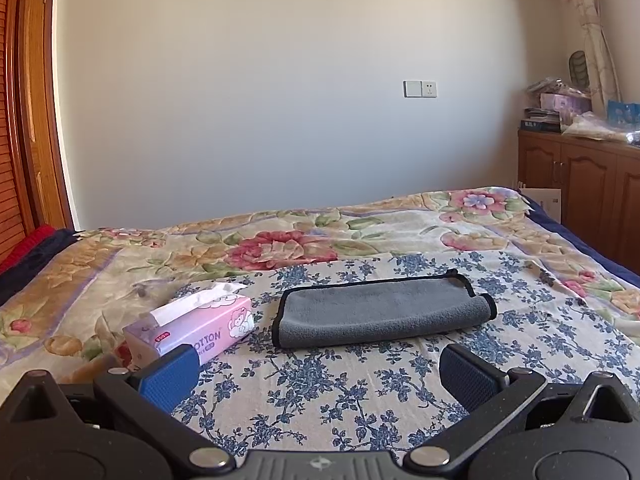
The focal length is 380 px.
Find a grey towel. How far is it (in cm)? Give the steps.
Position in the image: (378, 311)
Edge pixels: (274, 322), (491, 296)
Apparent span = sqrt((491 - 274)^2 + (322 - 296)^2) = 219 px
Real span ≈ 29.7 cm
Depth = focal length * real span / apparent span = 380 * 29.7 / 219 = 51.5 cm
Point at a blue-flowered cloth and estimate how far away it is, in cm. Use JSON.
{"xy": [364, 396], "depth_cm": 37.6}
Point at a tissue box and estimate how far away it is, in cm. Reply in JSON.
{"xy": [213, 326], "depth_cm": 44.9}
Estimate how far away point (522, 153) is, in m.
1.83
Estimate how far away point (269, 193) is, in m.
1.88
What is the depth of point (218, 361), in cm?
45.3
